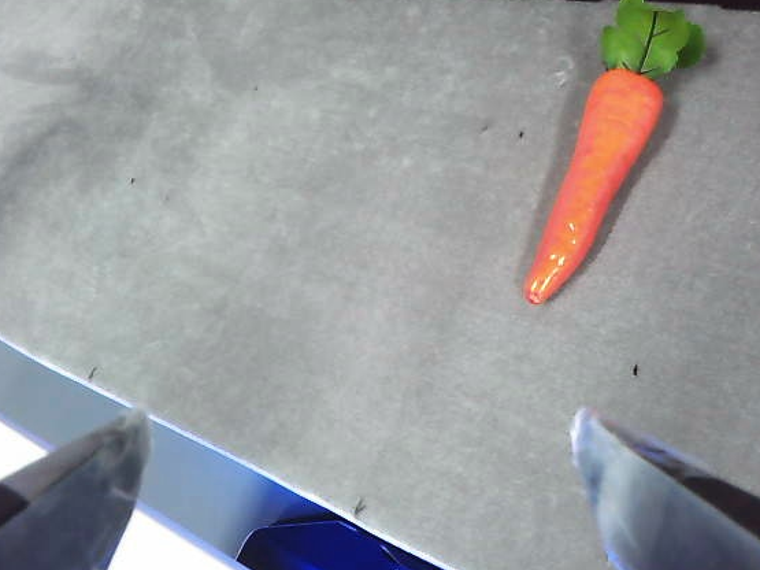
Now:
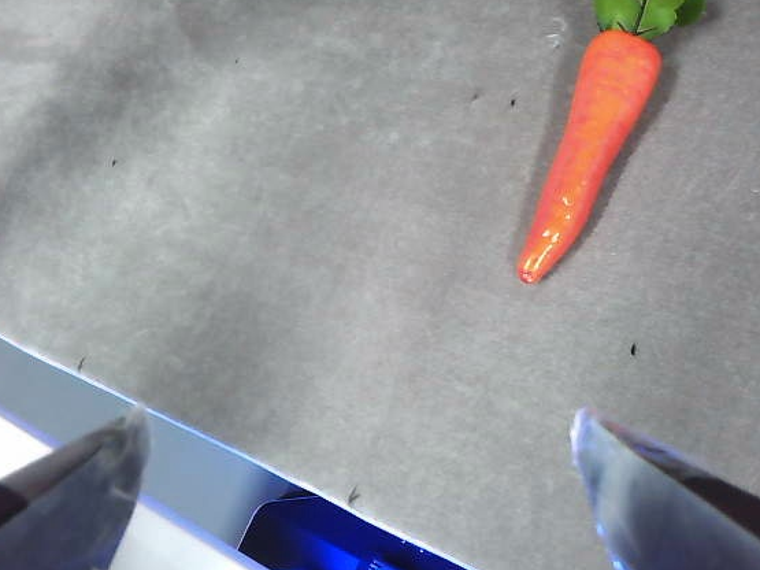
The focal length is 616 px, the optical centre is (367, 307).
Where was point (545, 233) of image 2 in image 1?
[551, 257]
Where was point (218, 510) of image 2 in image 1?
[209, 536]
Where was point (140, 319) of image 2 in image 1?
[152, 331]
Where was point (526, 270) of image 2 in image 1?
[533, 292]
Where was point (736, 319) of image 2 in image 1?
[734, 343]
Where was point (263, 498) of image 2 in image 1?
[257, 522]
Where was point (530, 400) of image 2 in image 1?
[535, 417]
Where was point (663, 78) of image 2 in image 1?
[665, 116]
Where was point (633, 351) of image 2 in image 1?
[635, 371]
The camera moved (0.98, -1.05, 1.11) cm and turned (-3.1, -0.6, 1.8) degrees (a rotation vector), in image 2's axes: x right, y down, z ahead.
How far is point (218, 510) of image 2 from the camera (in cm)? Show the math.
Match in image 1: (209, 536)
Lens distortion: small
Without the rotation = (209, 536) rotated by (3.1, 0.6, -1.8) degrees = (225, 503)
Disparity in x = 225 − 218 = 7 px, too small to triangulate
Depth by eye ≈ 113.1 cm
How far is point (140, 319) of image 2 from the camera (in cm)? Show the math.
Match in image 1: (152, 331)
Lens distortion: small
Without the rotation = (152, 331) rotated by (3.1, 0.6, -1.8) degrees = (160, 304)
Disparity in x = 160 − 140 = 20 px
Pixels from centre = 160 − 367 = -207 px
Depth = (focal length × move right − pixels from centre × move ahead) / disparity = (616 × 0.98 − (-207) × 1.11) / 20 = (603.68 − (-229.77)) / 20 = 833.45 / 20 = 41.7 cm
